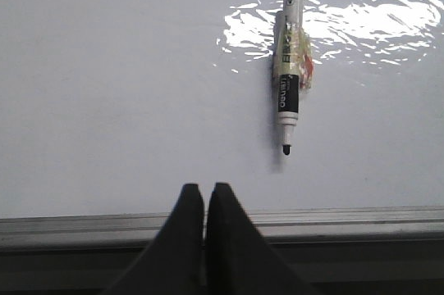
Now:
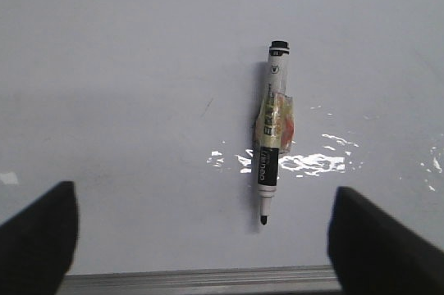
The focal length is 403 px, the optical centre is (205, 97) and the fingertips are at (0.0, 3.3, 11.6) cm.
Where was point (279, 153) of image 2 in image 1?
[300, 82]
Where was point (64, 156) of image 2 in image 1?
[80, 96]
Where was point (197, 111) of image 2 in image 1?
[213, 54]
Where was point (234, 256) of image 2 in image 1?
[256, 197]
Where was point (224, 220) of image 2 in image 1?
[244, 158]
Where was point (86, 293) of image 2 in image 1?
[93, 234]
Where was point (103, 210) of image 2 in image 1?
[117, 148]
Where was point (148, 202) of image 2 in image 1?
[164, 141]
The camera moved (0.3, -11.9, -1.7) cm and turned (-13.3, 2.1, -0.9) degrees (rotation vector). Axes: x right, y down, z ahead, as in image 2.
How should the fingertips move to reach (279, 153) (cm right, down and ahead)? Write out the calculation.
Match in image 1: (300, 82)
Lens distortion: small
Corrected for the turn = (300, 82) rotated by (13.3, -2.1, 0.9) degrees = (289, -12)
Disparity in y = -12 - 153 = -165 px
Pixels from centre = -12 - 97 = -109 px
Depth = (focal length * move down - pixels from centre * move ahead) / disparity = (403 * (-11.9) - (-109) * (-1.7)) / (-165) = (-4795.7 - 185.3) / (-165) = -4981 / (-165) = 30.2 cm
Right of the camera = (x - centre x) * depth / focal length = (279 - 205) * 30.2 / 403 = 5.5 cm
Down from the camera = (y - centre y) * depth / focal length = (153 - 97) * 30.2 / 403 = 4.2 cm
From the fingertips = (right, down, depth) - fingertips = (5.5, 4.2, 30.2) - (0.0, 3.3, 11.6) = (5.5, 0.9, 18.6) cm
Between the fingers? no
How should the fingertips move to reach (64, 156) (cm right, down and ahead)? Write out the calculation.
Match in image 1: (80, 96)
Lens distortion: small
Corrected for the turn = (80, 96) rotated by (13.3, -2.1, 0.9) degrees = (60, -2)
Disparity in y = -2 - 156 = -158 px
Pixels from centre = -2 - 97 = -99 px
Depth = (focal length * move down - pixels from centre * move ahead) / disparity = (403 * (-11.9) - (-99) * (-1.7)) / (-158) = (-4795.7 - 168.3) / (-158) = -4964 / (-158) = 31.4 cm
Right of the camera = (x - centre x) * depth / focal length = (64 - 205) * 31.4 / 403 = -11.0 cm
Down from the camera = (y - centre y) * depth / focal length = (156 - 97) * 31.4 / 403 = 4.6 cm
From the fingertips = (right, down, depth) - fingertips = (-11.0, 4.6, 31.4) - (0.0, 3.3, 11.6) = (-11.0, 1.3, 19.8) cm
Between the fingers? no
